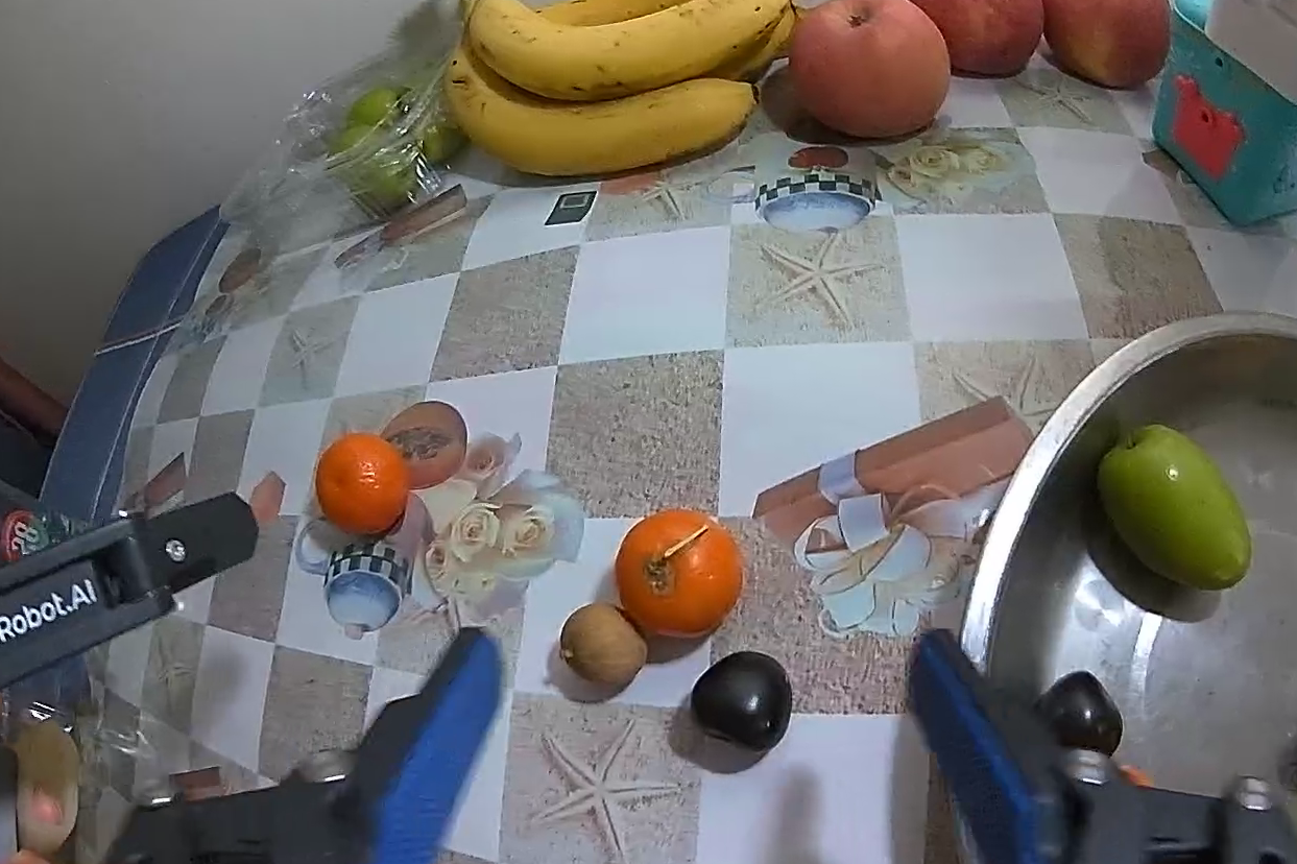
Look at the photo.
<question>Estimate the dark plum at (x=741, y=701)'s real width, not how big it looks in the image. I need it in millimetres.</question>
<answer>27 mm.</answer>
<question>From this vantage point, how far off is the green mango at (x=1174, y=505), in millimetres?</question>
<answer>140 mm.</answer>
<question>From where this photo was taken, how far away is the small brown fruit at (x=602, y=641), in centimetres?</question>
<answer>17.6 cm.</answer>
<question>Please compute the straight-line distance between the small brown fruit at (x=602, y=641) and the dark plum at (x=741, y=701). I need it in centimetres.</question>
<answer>4.3 cm.</answer>
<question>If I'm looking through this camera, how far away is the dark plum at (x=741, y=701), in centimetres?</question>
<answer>16.1 cm.</answer>
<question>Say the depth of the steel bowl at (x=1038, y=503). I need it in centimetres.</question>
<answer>15.2 cm.</answer>
